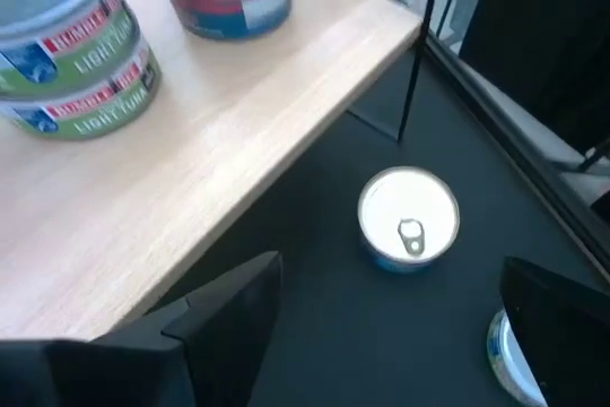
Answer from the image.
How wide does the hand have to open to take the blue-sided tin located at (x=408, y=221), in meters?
approximately 0.087 m
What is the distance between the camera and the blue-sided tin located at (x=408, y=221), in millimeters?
approximately 305 mm
